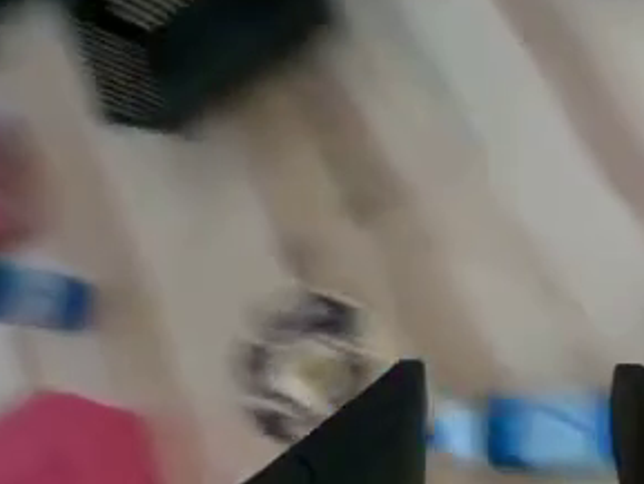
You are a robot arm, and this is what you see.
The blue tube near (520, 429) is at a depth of 0.312 meters.
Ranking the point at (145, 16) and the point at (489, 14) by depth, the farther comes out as the point at (145, 16).
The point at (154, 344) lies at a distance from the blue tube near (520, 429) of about 0.236 meters.
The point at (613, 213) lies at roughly 0.346 meters from the camera.
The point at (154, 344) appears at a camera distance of 0.456 meters.
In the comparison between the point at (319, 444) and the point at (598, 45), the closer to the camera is the point at (319, 444).
